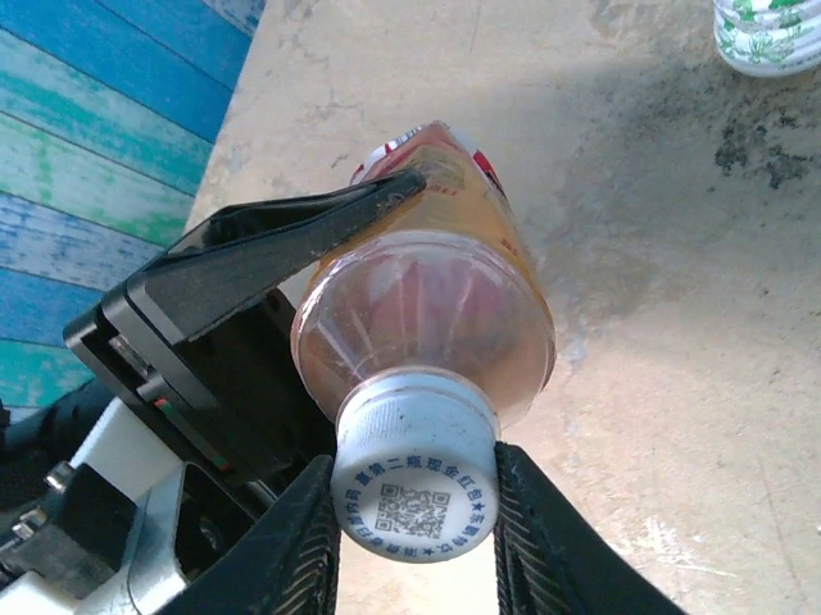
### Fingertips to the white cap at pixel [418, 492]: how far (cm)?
Around 1.4 cm to the white cap at pixel [418, 492].

